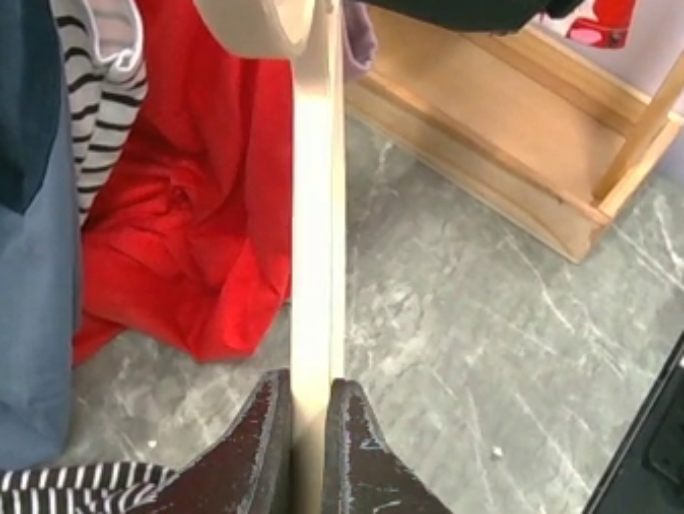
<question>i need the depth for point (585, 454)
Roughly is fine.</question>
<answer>592mm</answer>
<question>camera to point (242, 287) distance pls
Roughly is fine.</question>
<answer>522mm</answer>
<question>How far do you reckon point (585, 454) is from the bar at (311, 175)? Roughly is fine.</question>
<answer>506mm</answer>
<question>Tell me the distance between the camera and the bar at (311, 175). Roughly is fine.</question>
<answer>153mm</answer>
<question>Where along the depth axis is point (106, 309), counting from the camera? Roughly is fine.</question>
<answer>536mm</answer>
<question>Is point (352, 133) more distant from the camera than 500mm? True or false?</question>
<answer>true</answer>
